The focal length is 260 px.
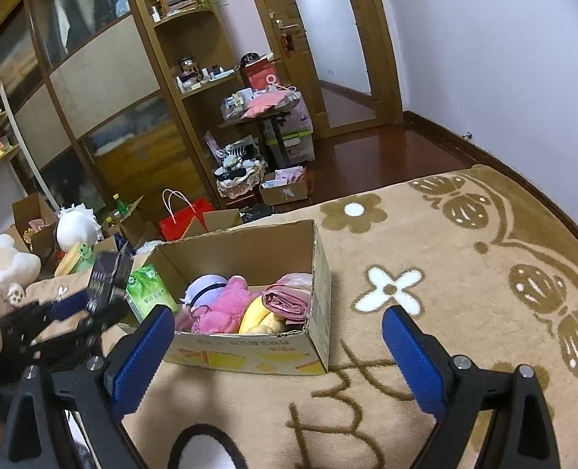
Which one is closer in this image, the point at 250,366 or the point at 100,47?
the point at 250,366

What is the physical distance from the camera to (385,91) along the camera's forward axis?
1.75m

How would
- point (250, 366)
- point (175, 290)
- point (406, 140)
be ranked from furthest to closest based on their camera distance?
1. point (406, 140)
2. point (175, 290)
3. point (250, 366)

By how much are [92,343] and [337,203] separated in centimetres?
43.9

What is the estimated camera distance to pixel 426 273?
31.0cm

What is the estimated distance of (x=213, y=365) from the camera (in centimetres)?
28.6

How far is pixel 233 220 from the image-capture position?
0.92 m

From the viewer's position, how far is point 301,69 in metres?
1.59

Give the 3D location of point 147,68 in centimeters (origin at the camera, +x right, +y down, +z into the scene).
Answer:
(-69.4, -82.8, 96.7)

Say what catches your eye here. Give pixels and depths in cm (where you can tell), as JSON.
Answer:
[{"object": "black pack", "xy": [107, 281], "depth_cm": 18.6}, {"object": "tan flowered blanket", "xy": [471, 292], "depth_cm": 26.3}, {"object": "green tissue pack", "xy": [150, 292], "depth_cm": 28.7}, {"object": "box", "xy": [318, 292]}, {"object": "red bag", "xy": [186, 220], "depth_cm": 95.5}, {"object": "pink plush", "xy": [220, 309], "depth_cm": 28.9}]

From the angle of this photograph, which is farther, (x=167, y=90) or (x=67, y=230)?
(x=167, y=90)

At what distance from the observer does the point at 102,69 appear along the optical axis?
0.90 meters

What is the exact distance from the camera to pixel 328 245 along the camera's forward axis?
1.352ft

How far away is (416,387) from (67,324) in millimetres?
679

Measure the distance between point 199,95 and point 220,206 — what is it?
668mm

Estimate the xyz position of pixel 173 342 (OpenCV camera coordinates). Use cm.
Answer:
(-12.2, 11.6, 24.5)

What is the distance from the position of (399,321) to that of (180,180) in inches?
61.16

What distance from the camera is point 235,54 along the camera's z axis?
143.6 cm
